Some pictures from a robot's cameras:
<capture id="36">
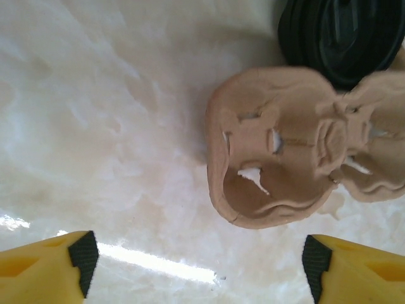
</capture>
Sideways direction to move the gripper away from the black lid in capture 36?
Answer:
left
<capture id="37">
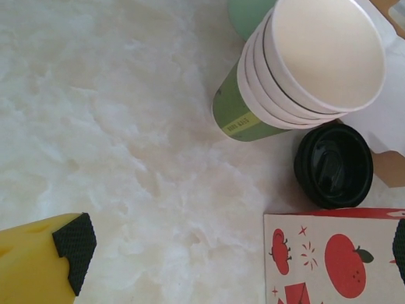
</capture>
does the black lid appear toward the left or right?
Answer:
right
